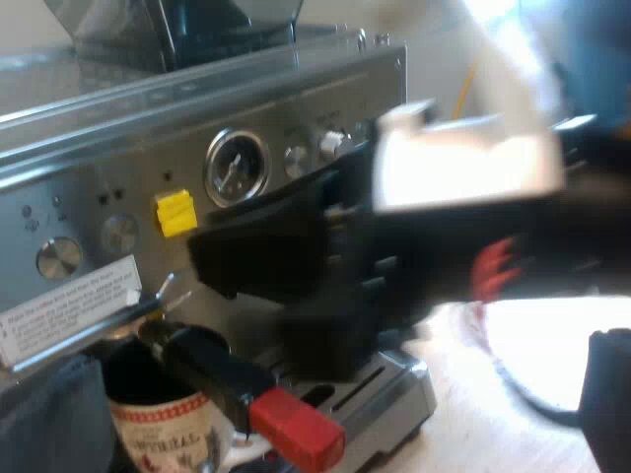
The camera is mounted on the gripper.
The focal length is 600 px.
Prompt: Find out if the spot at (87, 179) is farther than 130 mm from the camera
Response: Yes.

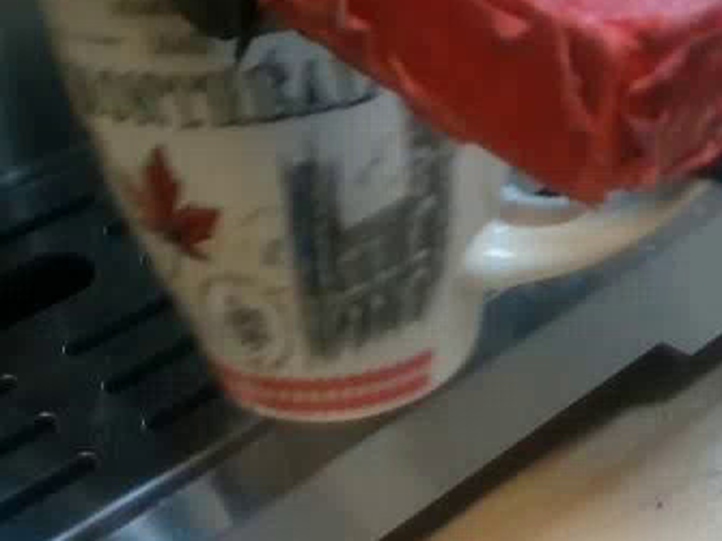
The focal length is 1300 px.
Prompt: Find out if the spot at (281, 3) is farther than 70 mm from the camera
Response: Yes.

